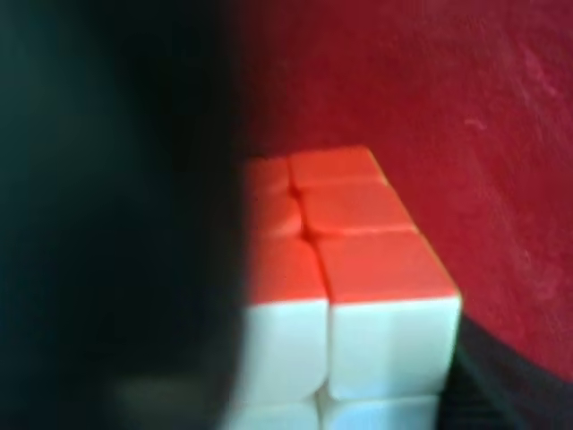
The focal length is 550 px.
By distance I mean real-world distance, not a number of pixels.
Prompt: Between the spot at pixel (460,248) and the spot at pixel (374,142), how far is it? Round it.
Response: 7 cm

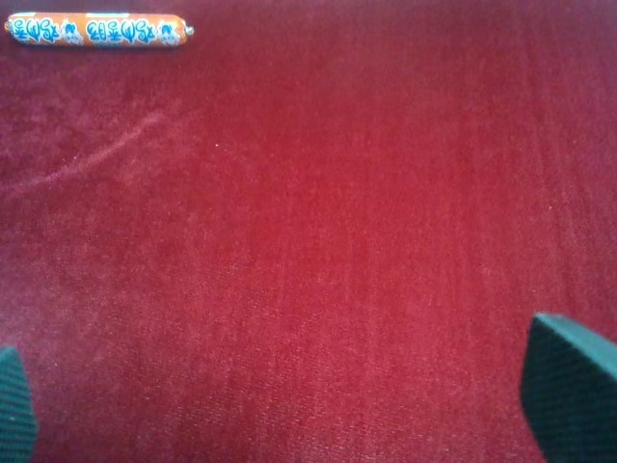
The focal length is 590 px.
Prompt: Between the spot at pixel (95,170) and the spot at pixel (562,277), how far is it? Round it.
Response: 36 cm

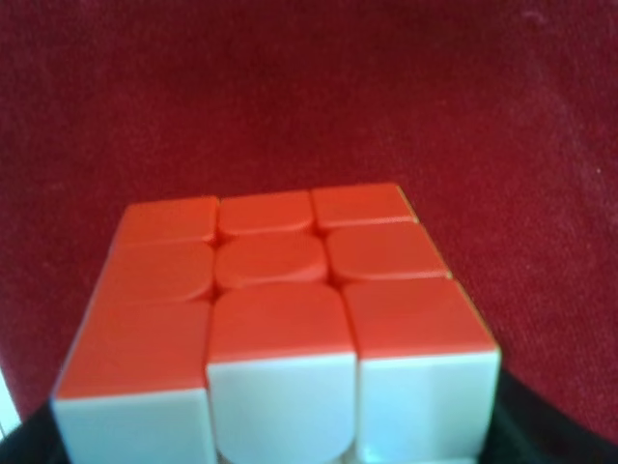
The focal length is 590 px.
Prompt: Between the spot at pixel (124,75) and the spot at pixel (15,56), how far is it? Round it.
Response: 5 cm

